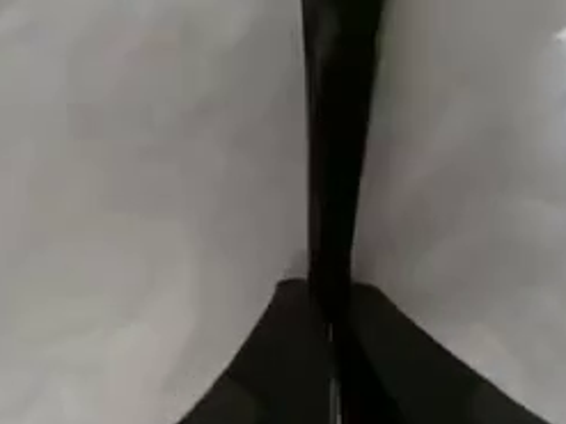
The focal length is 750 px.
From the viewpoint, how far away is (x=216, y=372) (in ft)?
0.34

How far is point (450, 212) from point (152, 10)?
0.144ft

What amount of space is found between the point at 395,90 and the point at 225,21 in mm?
22

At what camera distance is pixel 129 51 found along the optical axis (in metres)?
0.09

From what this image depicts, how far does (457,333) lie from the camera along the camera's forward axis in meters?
0.10

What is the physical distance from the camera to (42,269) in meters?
0.10

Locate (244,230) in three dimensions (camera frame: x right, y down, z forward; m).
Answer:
(-0.005, 0.002, 0.096)

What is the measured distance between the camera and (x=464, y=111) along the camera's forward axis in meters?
0.09

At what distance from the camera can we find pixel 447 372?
7.6cm

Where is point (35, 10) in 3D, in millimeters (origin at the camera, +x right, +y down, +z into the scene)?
(-29, -24, 85)

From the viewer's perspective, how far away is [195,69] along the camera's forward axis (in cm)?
8.7

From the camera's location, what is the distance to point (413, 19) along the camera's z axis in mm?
84

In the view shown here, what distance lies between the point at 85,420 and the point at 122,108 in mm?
49

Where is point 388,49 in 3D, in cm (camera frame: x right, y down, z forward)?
(1.2, -1.9, 8.6)

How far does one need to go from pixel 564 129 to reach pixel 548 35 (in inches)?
0.44

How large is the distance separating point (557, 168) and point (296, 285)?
0.118 ft

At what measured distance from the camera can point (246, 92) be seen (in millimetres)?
88

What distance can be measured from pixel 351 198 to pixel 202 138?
0.02m
